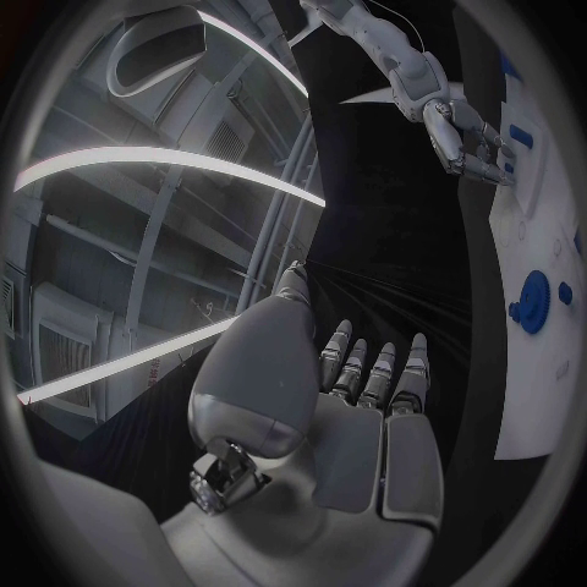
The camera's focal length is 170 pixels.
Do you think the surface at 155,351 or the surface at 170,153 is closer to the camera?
the surface at 170,153
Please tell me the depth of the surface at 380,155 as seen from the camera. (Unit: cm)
approximately 94 cm
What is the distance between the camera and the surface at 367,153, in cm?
approximately 100 cm
